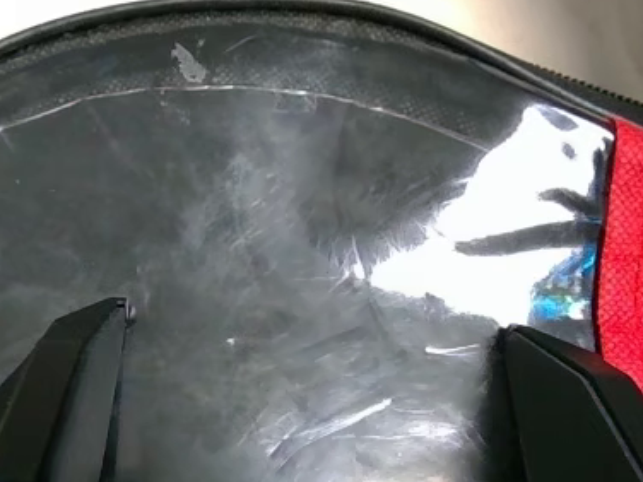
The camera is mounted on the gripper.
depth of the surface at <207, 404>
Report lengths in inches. 4.8
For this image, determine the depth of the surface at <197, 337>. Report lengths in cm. 12.5
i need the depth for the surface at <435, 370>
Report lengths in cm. 12.8
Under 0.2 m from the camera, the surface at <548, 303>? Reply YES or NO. YES.
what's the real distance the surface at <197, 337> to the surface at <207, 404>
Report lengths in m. 0.013
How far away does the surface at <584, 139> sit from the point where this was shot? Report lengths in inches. 5.9
